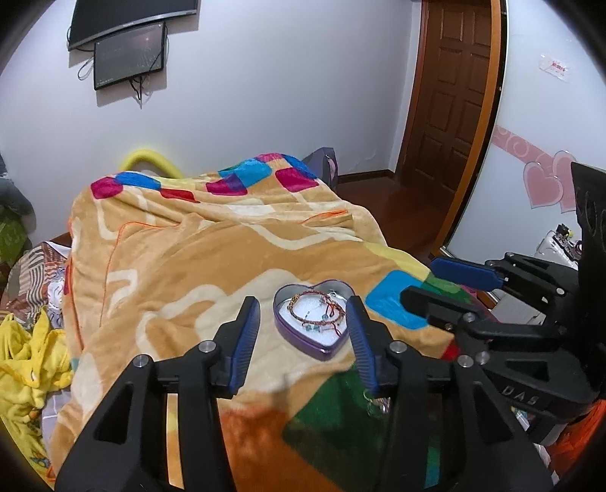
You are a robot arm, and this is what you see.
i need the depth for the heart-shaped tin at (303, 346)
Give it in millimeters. Looks like 239 mm.
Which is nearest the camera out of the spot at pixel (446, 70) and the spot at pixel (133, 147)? the spot at pixel (133, 147)
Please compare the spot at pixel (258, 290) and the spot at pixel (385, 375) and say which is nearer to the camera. That would be the spot at pixel (385, 375).
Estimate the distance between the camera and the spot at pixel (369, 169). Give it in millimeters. It's roughly 2008 mm from the lens.
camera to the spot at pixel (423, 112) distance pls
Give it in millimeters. About 1533 mm from the camera.
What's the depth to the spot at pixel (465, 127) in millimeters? Looks like 1256 mm.
